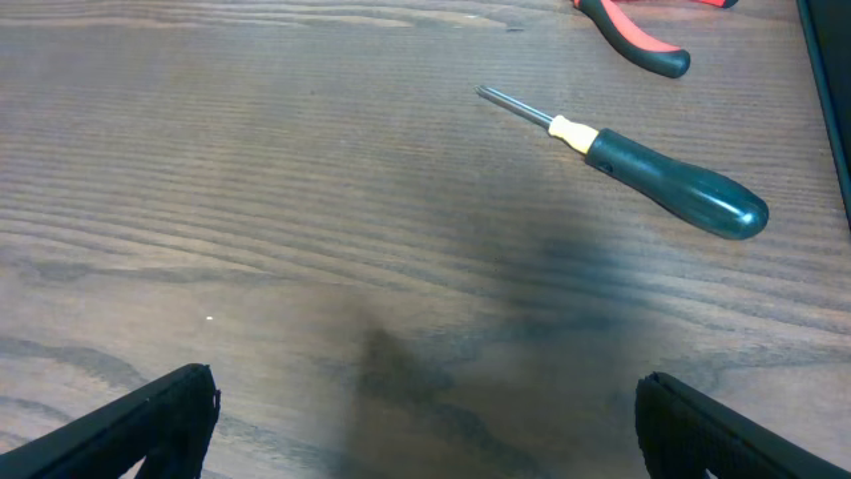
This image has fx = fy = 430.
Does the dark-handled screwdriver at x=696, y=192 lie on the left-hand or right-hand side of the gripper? Right.
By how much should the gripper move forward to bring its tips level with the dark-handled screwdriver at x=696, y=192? Around 3.9 in.
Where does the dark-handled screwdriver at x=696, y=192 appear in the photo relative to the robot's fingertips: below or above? Above.
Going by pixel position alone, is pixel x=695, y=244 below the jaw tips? No.
